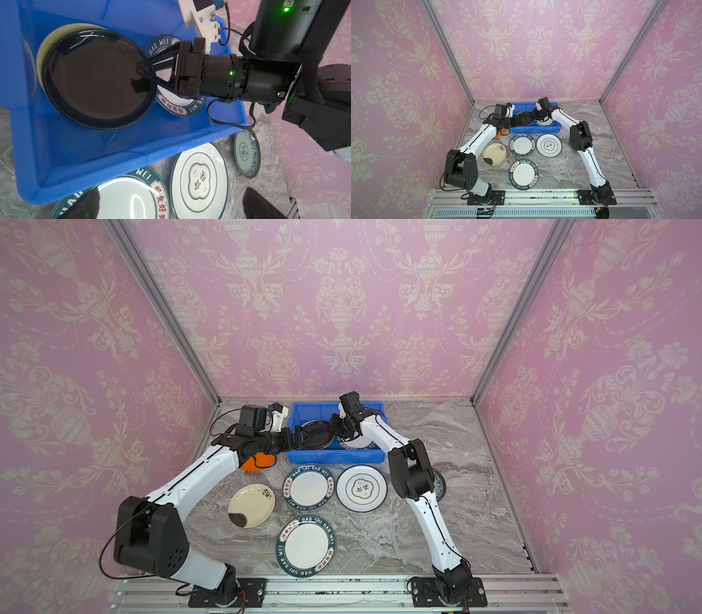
which nearer point x=345, y=86 or the black plate seen at x=96, y=77 = Point x=345, y=86.
farthest of the blue-patterned plate seen at x=246, y=152 and point x=78, y=104 = The blue-patterned plate seen at x=246, y=152.
nearer of point x=78, y=43 and point x=189, y=186 = Point x=78, y=43.
point x=7, y=144 camera range = 0.17m.
depth order point x=174, y=172 vs point x=11, y=173 - farther = Point x=174, y=172.
the blue-patterned plate seen at x=246, y=152–the black plate seen at x=96, y=77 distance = 0.47m.
straight-line distance point x=78, y=104 to point x=174, y=172 = 0.20m.
point x=189, y=186 distance from point x=345, y=86 = 0.28m.
